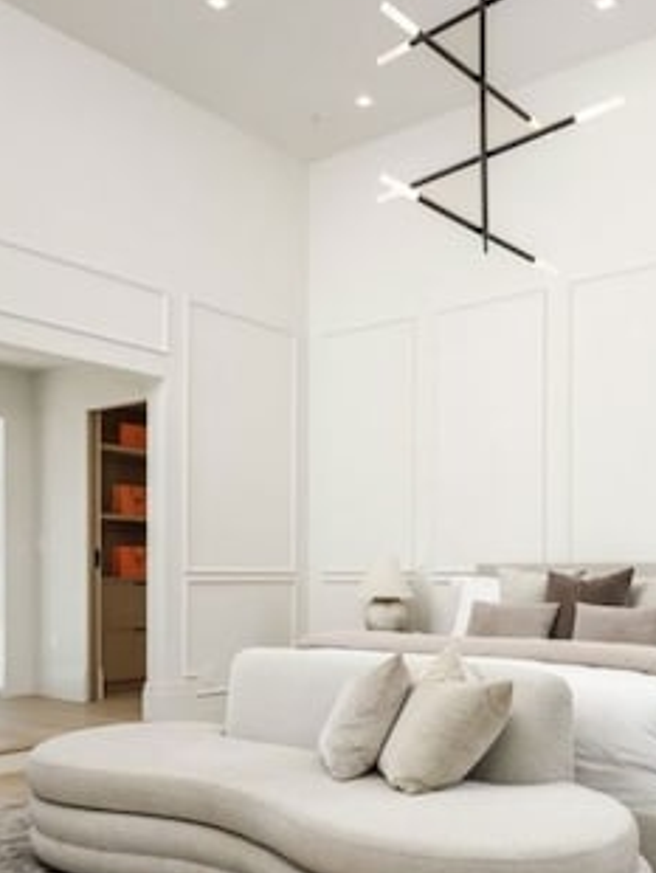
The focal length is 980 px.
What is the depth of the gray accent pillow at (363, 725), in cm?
280.7
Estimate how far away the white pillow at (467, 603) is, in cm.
517.4
